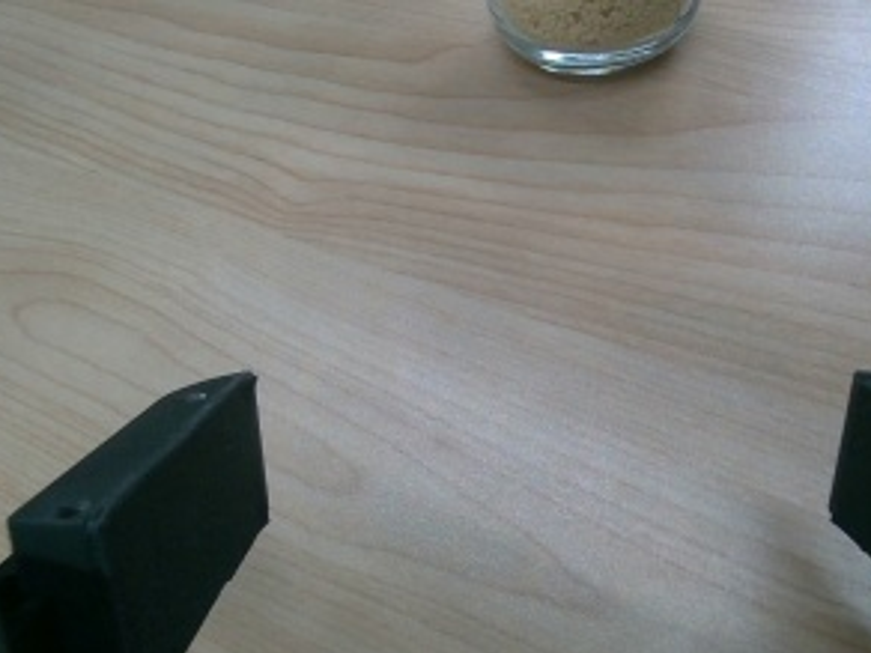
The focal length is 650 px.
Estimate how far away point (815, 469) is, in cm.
11.5
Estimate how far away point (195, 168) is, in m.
0.179
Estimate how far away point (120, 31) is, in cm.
22.4
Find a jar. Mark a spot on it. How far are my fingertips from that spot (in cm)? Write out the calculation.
Where the fingertips would meet: pixel (545, 395), depth ~ 11.2 cm
Jar: pixel (577, 37), depth ~ 16.6 cm
Forward = object depth - fingertip depth = 16.6 - 11.2 = 5.4 cm
Right of the fingertips ~ 1.3 cm
Down from the fingertips ~ -8.9 cm
Total distance = sqrt(forward**2 + right**2 + down**2) = sqrt(5.4**2 + 1.3**2 + (-8.9)**2) = 10.5 cm
